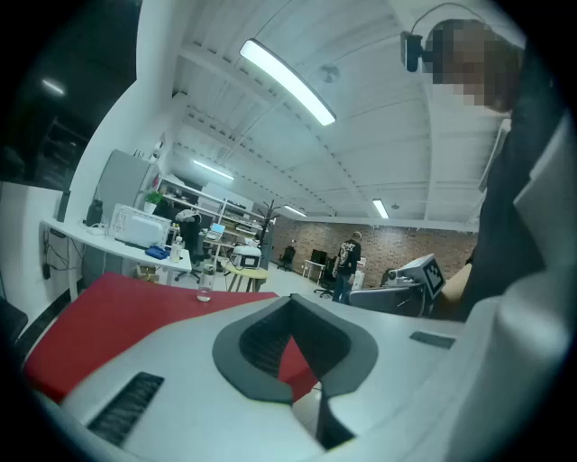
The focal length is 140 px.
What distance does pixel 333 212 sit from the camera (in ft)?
17.62

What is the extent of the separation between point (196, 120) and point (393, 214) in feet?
19.66

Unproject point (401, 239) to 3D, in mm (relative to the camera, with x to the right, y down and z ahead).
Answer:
(3531, 310, 3604)

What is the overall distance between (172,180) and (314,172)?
3884 mm

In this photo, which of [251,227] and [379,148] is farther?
[251,227]

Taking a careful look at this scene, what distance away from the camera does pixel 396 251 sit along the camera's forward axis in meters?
3.62

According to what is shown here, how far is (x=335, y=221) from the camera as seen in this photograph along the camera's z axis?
5.26 m

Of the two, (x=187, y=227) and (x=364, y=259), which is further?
(x=364, y=259)

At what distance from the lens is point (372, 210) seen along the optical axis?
13.263 feet

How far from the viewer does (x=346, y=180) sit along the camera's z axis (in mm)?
2893

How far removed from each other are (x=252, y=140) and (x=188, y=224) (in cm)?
206.2

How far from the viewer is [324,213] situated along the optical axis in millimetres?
5803

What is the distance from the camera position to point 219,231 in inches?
130.90

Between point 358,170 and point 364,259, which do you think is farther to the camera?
point 364,259

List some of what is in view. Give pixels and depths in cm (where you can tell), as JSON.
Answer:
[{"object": "person", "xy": [347, 262]}, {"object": "brick wall", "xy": [398, 248], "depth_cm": 360.8}]

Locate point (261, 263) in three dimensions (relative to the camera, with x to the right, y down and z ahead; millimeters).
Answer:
(-432, 527, 2041)

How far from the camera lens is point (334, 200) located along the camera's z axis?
14.848ft

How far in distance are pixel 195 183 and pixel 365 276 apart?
7193 millimetres
